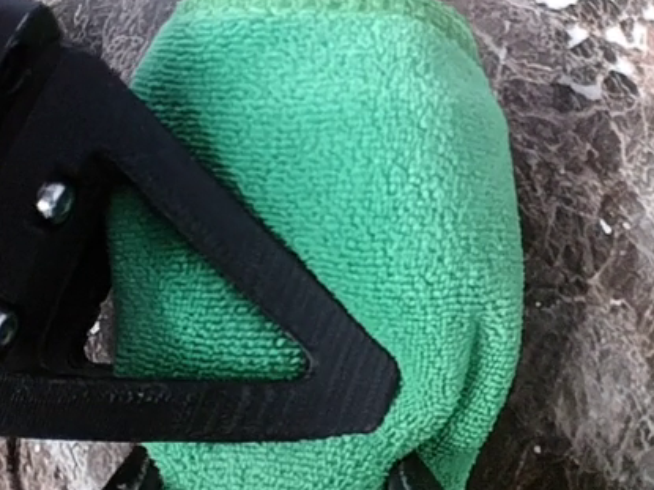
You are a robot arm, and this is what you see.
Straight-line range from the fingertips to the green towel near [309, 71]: 0.072 m.
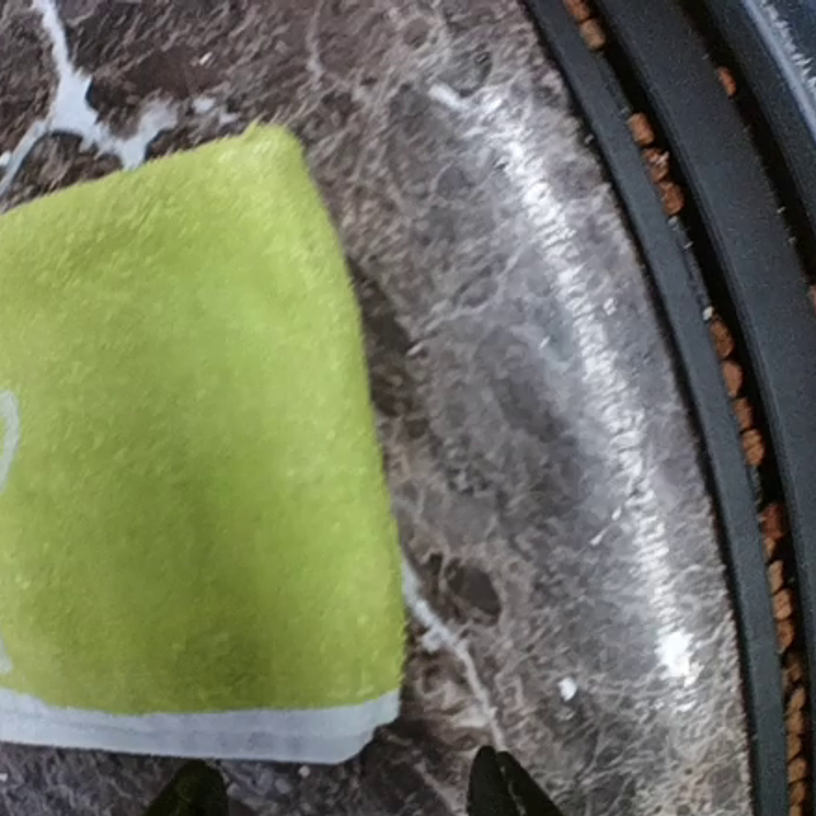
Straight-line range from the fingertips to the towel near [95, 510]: 0.077 m.
